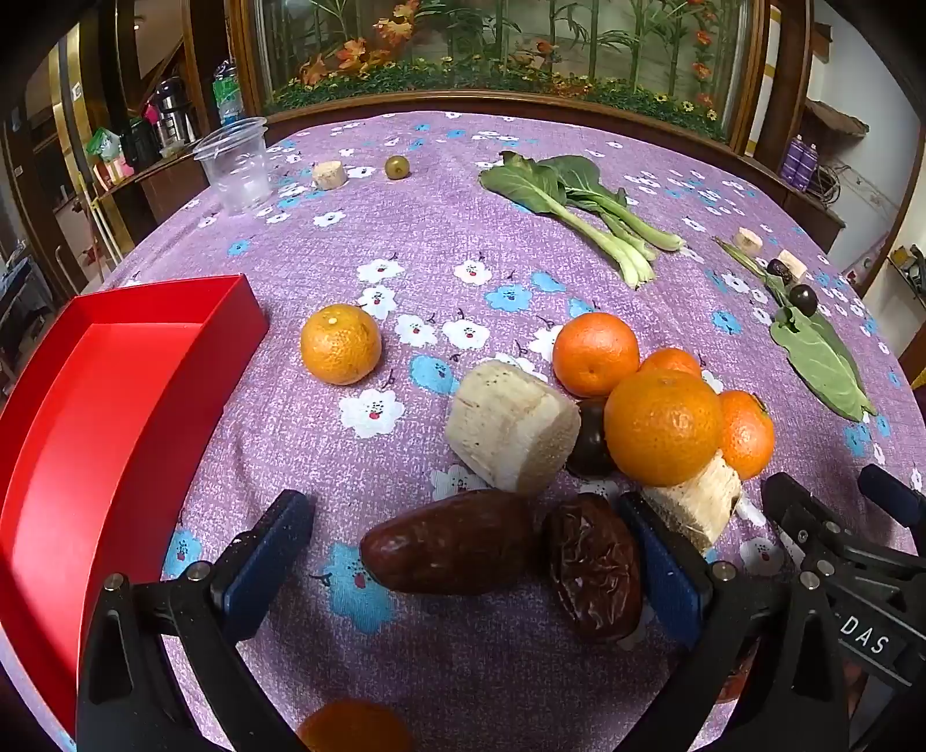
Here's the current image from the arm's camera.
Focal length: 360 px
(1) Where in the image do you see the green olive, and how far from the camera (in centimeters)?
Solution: (397, 166), 26.7 cm
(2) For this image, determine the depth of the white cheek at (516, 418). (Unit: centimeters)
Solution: This photo doesn't show any white cheek.
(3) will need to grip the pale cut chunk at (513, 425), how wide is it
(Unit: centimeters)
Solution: 3.8 cm wide.
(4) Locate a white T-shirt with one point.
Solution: I don't see a white T-shirt.
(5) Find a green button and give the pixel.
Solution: I don't see any green button in this image.
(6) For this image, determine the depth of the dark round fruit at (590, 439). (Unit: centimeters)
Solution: Around 10.8 cm.
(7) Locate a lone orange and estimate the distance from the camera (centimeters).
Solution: (340, 343), 12.5 cm
